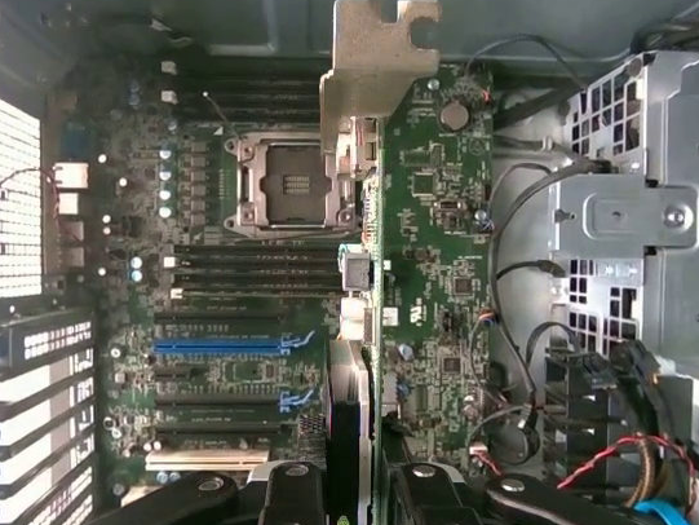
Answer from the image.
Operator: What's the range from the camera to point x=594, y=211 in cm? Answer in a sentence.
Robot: The camera sees point x=594, y=211 at a depth of 30.0 cm.
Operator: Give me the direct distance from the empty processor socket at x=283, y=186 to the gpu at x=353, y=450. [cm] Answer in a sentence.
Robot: From the empty processor socket at x=283, y=186 to the gpu at x=353, y=450 it is 26.4 cm.
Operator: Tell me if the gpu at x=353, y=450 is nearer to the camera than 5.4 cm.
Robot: No.
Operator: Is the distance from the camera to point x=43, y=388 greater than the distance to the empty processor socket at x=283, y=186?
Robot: No.
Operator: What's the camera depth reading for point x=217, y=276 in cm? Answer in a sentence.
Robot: The camera sees point x=217, y=276 at a depth of 35.9 cm.
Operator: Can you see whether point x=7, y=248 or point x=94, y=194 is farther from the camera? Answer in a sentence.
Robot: Between point x=7, y=248 and point x=94, y=194, the more distant from the lens is point x=94, y=194.
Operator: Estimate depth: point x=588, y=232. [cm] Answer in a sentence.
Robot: The camera depth at point x=588, y=232 is 30.0 cm.
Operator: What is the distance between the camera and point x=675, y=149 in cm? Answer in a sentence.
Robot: The camera is separated from point x=675, y=149 by 30.4 cm.
